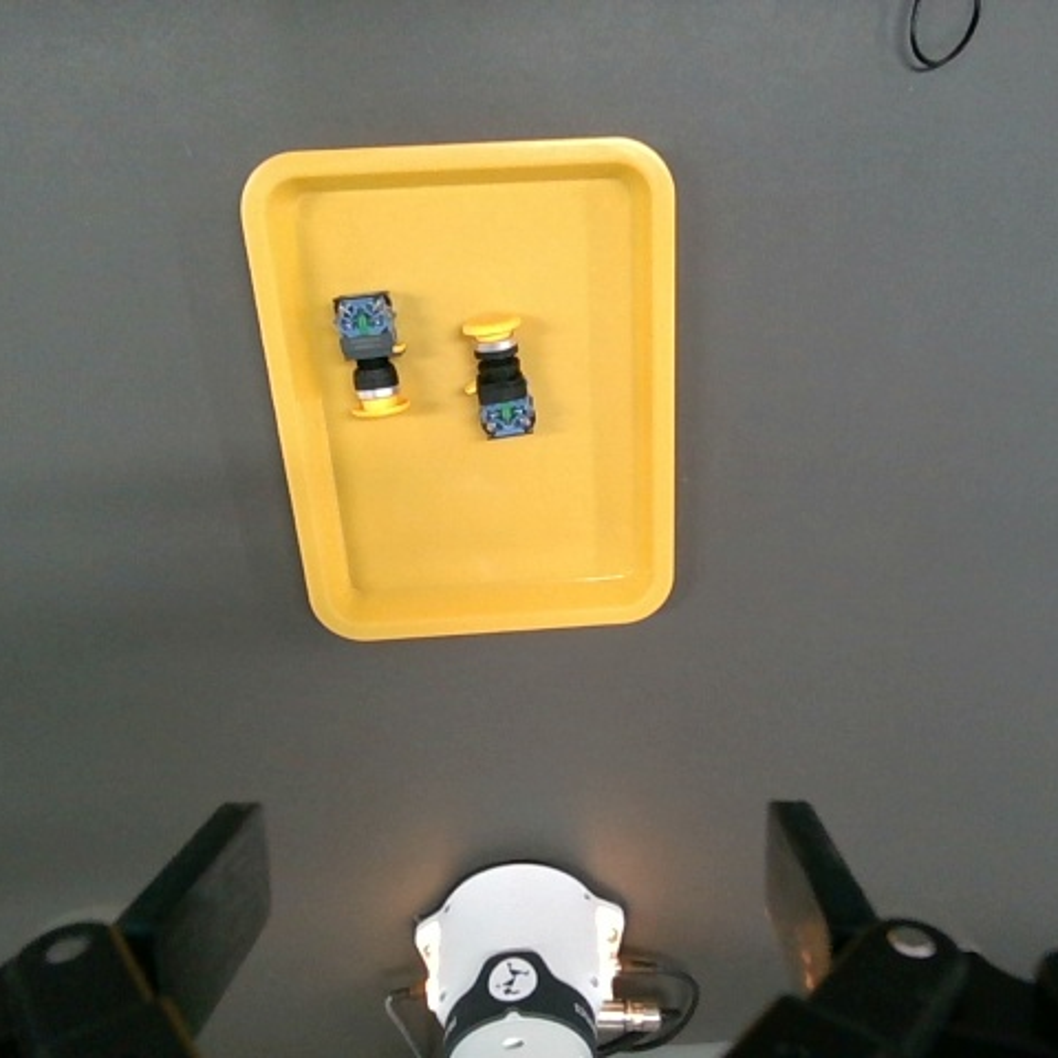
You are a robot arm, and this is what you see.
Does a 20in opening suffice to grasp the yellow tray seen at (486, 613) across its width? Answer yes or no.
Yes.
